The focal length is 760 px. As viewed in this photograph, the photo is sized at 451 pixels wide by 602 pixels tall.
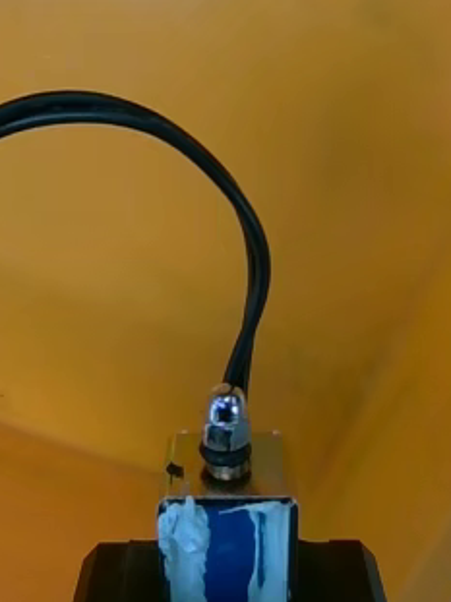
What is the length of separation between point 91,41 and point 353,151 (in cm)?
8.1

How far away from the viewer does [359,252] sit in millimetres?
233

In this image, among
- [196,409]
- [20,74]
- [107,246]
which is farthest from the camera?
[196,409]

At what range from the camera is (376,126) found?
21.6 centimetres

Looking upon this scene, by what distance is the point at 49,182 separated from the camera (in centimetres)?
22.2

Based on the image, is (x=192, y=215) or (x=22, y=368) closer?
(x=192, y=215)

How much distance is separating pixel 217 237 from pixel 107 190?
0.117 ft

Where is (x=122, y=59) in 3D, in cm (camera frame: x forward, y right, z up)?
(20.6, -2.9, 6.7)

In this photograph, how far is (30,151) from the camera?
0.217m

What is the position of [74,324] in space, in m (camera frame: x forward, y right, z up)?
(0.242, -0.047, -0.007)

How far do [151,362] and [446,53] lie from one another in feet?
0.428

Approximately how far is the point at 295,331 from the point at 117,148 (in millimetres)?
80

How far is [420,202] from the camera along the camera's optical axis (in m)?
0.227

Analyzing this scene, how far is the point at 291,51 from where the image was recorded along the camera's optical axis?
206 millimetres

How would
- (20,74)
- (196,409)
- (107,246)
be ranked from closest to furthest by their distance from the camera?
(20,74), (107,246), (196,409)

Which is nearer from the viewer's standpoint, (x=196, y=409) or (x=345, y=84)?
(x=345, y=84)

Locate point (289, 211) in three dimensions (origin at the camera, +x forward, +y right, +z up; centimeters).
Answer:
(22.7, 1.9, 2.7)

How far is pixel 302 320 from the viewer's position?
243mm

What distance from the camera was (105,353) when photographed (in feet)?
0.808

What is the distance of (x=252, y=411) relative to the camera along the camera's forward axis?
257mm

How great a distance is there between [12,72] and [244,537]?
158mm

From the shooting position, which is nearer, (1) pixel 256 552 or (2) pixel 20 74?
(1) pixel 256 552

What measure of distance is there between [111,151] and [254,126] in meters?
0.042
